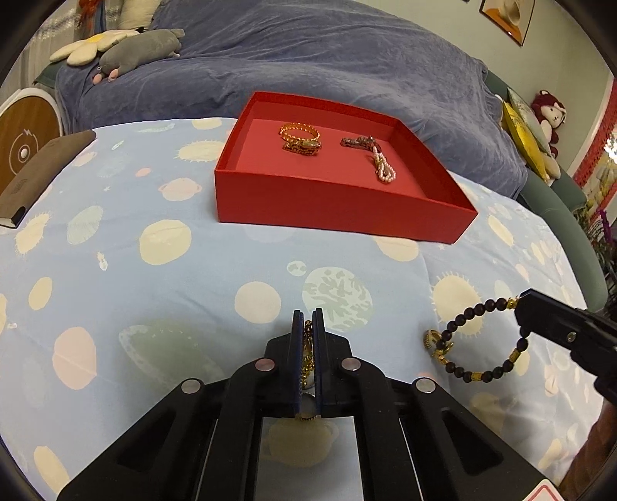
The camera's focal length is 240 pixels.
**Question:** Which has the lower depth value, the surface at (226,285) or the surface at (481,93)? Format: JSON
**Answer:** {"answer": "surface at (226,285)"}

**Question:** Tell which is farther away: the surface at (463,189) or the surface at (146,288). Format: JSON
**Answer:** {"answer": "surface at (463,189)"}

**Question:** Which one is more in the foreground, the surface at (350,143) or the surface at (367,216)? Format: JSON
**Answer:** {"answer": "surface at (367,216)"}

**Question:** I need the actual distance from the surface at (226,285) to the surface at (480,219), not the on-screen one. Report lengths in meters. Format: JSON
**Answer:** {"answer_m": 0.35}

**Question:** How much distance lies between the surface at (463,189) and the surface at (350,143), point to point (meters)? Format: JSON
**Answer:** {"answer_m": 0.22}

